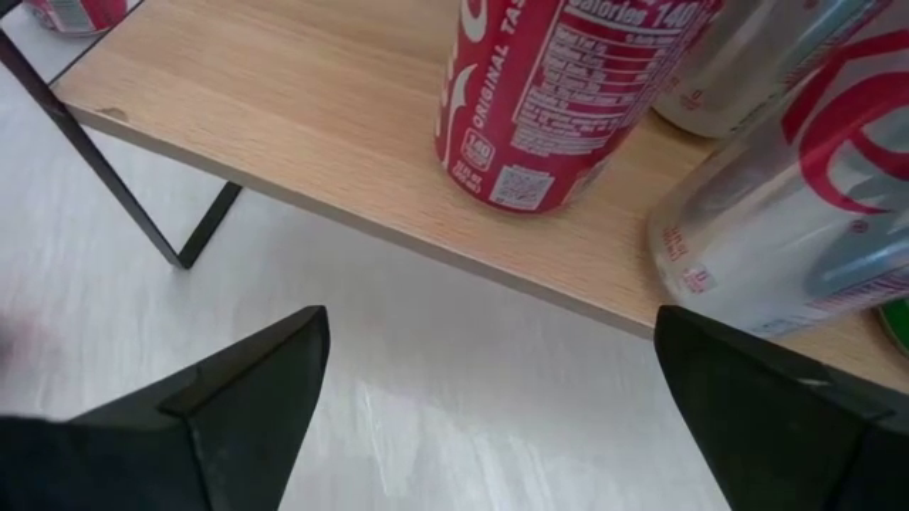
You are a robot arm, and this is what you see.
remaining stroke from fingertips to the silver can @ x=796, y=213: 2 cm.
gap fingertips the red can @ x=556, y=98: 6 cm.
left or right from the jaws to the silver can @ x=796, y=213: Right.
